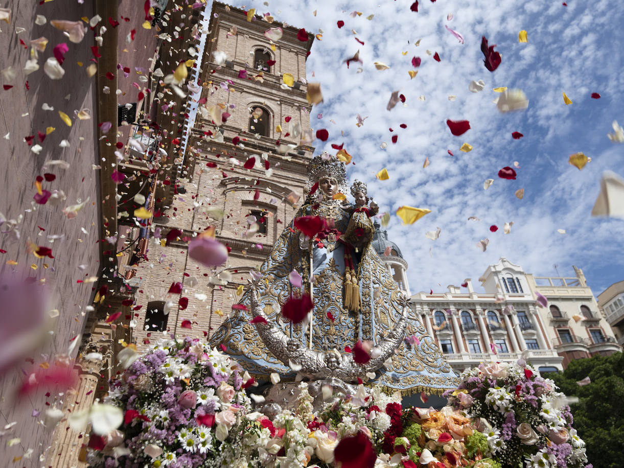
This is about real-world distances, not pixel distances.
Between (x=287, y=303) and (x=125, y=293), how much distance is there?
4.41m

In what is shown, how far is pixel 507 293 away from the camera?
37.2 meters

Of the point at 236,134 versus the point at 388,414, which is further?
the point at 236,134

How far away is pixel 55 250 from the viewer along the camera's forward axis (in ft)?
13.4

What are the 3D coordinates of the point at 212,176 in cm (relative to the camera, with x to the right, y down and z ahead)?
(-332, -192, 1386)

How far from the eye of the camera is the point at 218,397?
320 centimetres

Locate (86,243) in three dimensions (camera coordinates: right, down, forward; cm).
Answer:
(-291, 12, 536)

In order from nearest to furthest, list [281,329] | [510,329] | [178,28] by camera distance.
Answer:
[281,329]
[178,28]
[510,329]

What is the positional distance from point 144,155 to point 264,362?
385 cm

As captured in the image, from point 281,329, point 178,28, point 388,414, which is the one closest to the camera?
point 388,414

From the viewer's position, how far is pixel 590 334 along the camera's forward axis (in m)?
34.9

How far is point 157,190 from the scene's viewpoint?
9.67 metres

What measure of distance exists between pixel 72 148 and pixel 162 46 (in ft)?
24.0

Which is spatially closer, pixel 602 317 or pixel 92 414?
pixel 92 414

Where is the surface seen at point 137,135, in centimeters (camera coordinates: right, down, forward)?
(-345, -194, 820)

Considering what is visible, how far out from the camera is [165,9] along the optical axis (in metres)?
8.89

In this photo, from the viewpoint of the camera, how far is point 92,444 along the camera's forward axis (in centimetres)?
272

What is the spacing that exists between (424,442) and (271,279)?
267cm

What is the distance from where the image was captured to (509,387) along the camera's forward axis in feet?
12.6

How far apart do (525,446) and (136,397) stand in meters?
3.19

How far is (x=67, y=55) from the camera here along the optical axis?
3585 mm

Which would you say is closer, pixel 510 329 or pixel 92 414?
pixel 92 414

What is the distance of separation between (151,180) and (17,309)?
430cm
